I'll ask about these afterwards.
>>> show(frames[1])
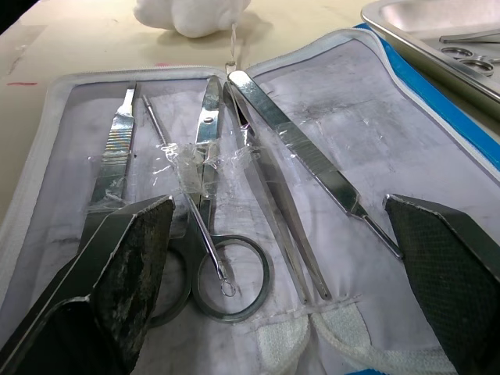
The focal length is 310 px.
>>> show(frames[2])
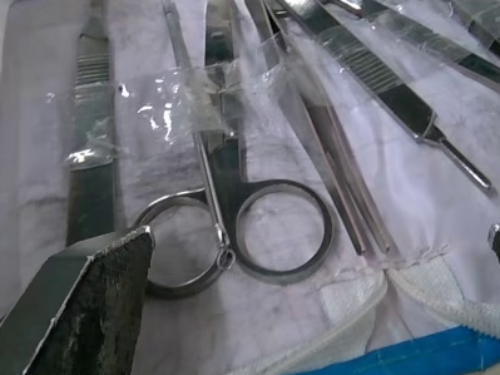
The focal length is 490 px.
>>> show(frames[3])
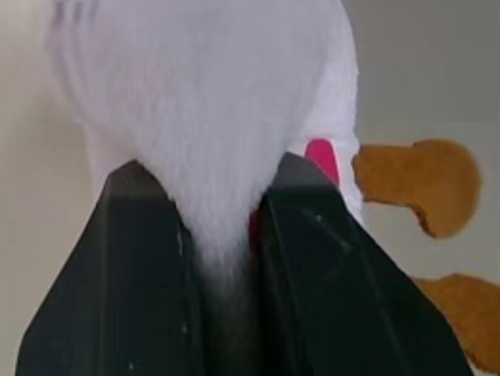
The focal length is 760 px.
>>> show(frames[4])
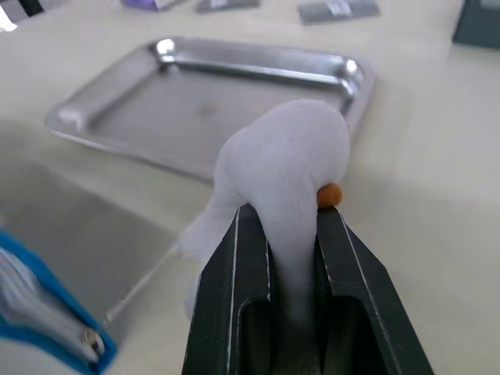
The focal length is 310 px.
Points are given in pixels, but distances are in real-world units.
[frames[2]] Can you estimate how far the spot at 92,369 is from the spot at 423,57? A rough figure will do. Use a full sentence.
As the crow flies, the spot at 423,57 to the spot at 92,369 is 0.12 metres.
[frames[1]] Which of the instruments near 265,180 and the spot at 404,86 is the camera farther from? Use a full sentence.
In terms of distance to the camera, between the instruments near 265,180 and the spot at 404,86 the larger belongs to the spot at 404,86.
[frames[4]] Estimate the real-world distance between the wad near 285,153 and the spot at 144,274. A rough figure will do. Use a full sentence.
The straight-line distance between the wad near 285,153 and the spot at 144,274 is 0.18 metres.
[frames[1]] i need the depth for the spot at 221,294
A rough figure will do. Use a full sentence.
The distance between the camera and the spot at 221,294 comes out to 0.09 metres.
